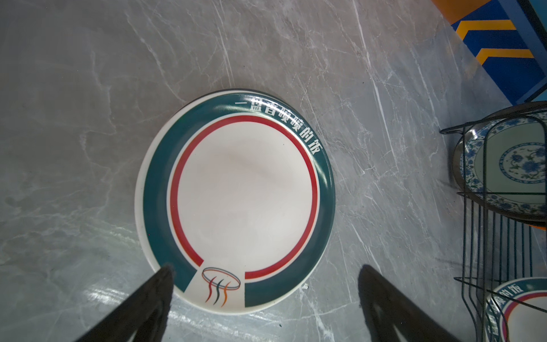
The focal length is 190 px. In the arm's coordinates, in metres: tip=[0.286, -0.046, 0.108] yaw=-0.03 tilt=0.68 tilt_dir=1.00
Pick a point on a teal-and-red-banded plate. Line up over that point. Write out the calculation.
Teal-and-red-banded plate: pixel (234, 193)
Spot straight below the gripper: (229, 240)
Offset right in the image ≈ 0.003 m
Offset up in the image ≈ 0.038 m
Image right, in the arm's axes = (cos(yaw), sin(yaw)) = (cos(-0.03), sin(-0.03)) = (1.000, -0.030)
Image up, in the arm's axes = (-sin(yaw), cos(yaw)) = (0.030, 1.000)
Move = offset right × image right + offset up × image up = 0.003 × (1.000, -0.030) + 0.038 × (0.030, 1.000) = (0.004, 0.038) m
Goal = tip + move = (0.286, -0.046) + (0.004, 0.038) = (0.290, -0.008) m
Distance to move = √(0.004² + 0.038²) = 0.038 m
Already lined up (within 0.02 m)? 0.038 ≥ 0.02, so no
